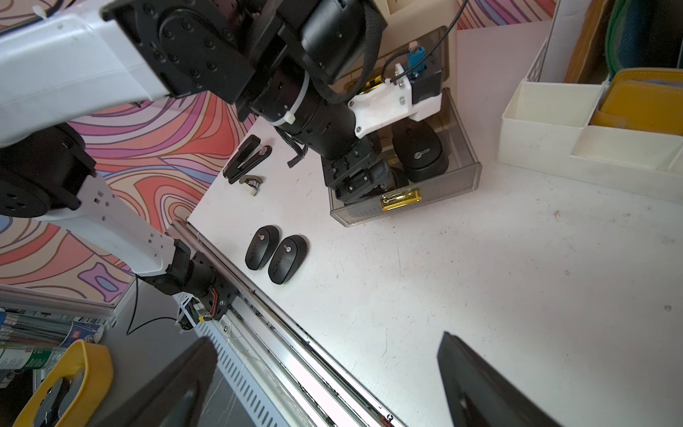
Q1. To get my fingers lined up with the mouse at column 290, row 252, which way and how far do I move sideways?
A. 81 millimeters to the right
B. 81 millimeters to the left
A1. B. 81 millimeters to the left

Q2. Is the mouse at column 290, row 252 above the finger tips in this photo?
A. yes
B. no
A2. A. yes

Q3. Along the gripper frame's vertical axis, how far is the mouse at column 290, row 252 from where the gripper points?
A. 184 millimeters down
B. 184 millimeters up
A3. A. 184 millimeters down

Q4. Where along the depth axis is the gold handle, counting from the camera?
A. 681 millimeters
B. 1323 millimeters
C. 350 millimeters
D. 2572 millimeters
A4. C. 350 millimeters

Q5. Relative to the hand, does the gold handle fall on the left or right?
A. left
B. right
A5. B. right

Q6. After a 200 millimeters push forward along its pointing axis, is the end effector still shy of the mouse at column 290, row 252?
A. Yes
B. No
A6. A. Yes

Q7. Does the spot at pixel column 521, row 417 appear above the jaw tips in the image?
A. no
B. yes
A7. A. no

